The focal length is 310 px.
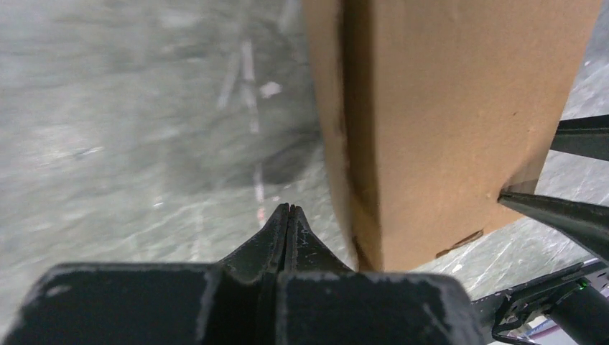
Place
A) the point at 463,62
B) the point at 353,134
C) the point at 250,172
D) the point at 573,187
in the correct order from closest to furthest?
the point at 463,62
the point at 353,134
the point at 250,172
the point at 573,187

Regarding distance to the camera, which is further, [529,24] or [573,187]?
[573,187]

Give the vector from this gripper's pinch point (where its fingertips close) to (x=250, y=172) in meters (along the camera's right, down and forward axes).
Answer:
(-0.020, -0.019, 0.005)

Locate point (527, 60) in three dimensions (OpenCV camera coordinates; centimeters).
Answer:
(7.9, -4.0, 10.8)

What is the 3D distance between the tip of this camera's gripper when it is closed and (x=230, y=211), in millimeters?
36

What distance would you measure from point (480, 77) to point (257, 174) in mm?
104

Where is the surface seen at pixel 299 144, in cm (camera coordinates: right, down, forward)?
(-0.2, -1.5, 15.6)

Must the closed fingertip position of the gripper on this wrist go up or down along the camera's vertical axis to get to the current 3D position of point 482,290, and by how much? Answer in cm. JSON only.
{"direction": "down", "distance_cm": 10.5}

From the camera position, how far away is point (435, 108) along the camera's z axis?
0.105m

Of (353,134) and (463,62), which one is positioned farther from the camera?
(353,134)

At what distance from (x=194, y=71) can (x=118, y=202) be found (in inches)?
2.76

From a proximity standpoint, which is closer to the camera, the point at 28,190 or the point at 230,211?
the point at 28,190

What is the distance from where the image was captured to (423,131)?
109 mm

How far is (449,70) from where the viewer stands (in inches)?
3.90

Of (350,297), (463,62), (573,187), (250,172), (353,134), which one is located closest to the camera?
(350,297)

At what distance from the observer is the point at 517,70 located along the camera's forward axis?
10.9 centimetres

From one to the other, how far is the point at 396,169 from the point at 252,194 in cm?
7.9

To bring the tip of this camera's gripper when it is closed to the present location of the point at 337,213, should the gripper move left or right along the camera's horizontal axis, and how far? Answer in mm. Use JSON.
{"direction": "right", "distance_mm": 25}

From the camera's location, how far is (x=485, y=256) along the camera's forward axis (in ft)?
0.936

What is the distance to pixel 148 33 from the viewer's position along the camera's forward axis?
110 millimetres

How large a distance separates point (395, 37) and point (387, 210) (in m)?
0.065

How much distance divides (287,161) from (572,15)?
122mm

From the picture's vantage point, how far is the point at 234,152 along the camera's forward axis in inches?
5.76

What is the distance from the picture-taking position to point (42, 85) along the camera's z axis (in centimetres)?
10.8

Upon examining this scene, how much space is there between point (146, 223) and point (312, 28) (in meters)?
0.118

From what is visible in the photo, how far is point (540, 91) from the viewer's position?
119 millimetres

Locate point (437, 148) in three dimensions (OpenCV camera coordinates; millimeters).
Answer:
(50, -10, 116)
